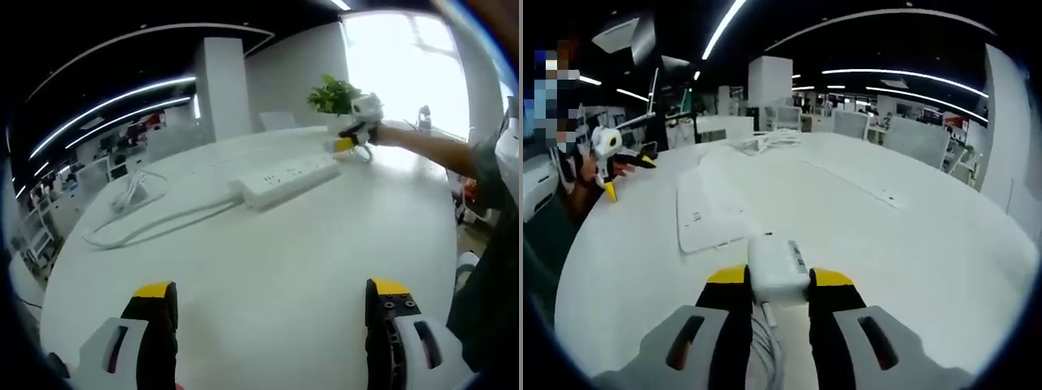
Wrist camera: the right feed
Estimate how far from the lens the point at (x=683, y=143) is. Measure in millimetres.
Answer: 1738
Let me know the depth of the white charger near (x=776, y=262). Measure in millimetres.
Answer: 102
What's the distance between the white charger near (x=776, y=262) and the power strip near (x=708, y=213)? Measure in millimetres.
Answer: 117
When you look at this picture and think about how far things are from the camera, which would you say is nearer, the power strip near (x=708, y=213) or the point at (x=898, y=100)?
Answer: power strip near (x=708, y=213)
